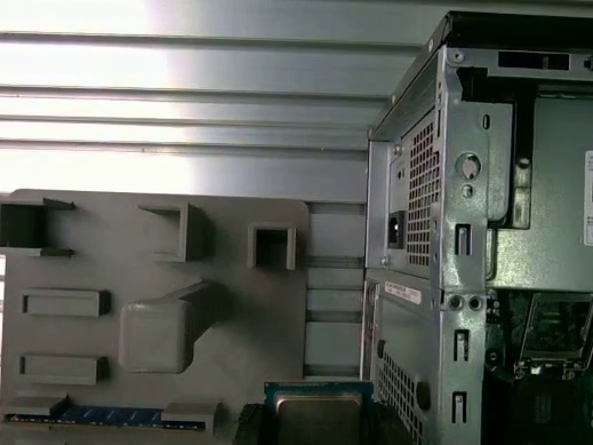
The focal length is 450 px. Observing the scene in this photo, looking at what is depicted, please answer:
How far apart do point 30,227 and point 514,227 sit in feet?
0.997

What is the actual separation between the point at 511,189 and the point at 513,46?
54 millimetres

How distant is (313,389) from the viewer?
0.147 metres

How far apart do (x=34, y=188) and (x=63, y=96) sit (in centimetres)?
7.1

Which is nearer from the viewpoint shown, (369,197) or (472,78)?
(472,78)

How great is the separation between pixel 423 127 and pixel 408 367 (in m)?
0.126

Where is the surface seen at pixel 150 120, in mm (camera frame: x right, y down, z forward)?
(-108, -75, 337)

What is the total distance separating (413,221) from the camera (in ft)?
0.846

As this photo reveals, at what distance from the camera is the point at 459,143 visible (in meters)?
0.165

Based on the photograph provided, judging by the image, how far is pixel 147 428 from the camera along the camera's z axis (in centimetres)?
29.1

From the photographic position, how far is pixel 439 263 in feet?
0.536

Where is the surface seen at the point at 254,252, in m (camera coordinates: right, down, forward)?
(-0.027, 0.019, 0.287)

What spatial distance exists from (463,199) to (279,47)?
8.98 inches

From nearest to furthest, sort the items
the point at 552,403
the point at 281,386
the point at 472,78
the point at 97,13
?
the point at 281,386, the point at 472,78, the point at 552,403, the point at 97,13

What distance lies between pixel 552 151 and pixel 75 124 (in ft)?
1.022

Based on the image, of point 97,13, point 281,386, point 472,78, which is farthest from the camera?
point 97,13

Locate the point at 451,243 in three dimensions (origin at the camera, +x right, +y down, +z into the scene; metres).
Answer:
(0.056, 0.007, 0.162)

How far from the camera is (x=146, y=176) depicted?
13.15 inches

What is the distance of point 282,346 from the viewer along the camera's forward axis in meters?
0.323

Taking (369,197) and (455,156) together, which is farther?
(369,197)

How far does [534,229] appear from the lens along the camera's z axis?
177 millimetres

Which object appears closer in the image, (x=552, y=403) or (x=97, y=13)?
(x=552, y=403)

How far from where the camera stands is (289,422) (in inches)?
5.67
